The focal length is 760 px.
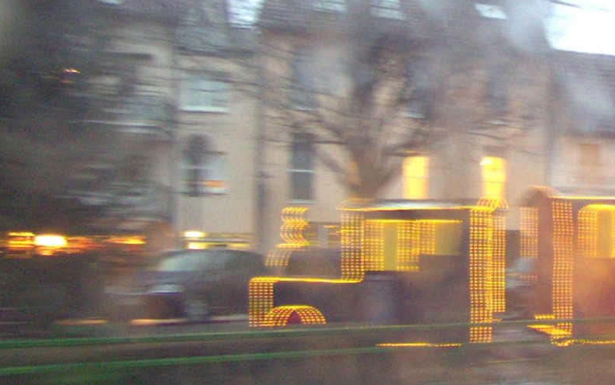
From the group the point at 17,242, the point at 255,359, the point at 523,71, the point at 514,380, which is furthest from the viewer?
the point at 17,242

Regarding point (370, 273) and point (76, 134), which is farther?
point (76, 134)

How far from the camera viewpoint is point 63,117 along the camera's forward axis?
40.3 feet

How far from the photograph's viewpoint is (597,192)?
32.0 ft

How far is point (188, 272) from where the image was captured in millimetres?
14746

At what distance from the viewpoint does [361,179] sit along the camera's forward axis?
1445 centimetres

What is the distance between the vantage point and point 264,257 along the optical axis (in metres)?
26.0

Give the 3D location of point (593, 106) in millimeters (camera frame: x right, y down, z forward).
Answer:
(10826, -3228, 27898)

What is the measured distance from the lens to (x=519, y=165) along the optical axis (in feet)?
88.3

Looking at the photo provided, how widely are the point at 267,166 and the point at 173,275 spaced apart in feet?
35.8

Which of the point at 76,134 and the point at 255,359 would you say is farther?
the point at 76,134

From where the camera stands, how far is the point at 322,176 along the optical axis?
26.4m

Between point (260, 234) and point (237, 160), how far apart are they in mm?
3091

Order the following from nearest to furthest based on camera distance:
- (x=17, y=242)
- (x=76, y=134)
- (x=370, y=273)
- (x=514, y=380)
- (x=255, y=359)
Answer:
(x=255, y=359), (x=514, y=380), (x=370, y=273), (x=76, y=134), (x=17, y=242)

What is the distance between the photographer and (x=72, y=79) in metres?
12.5

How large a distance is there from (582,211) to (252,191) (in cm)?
1732

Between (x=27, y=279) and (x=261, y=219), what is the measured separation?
1557 cm

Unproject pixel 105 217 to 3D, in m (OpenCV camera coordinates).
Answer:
(-3.07, 0.41, 12.97)

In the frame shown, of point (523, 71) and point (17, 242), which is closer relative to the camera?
point (523, 71)

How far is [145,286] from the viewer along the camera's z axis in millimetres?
15773

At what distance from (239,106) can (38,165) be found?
16.4m

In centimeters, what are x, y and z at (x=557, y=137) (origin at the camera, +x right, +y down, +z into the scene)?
(927, -204, 2748)

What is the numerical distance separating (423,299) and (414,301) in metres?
0.12
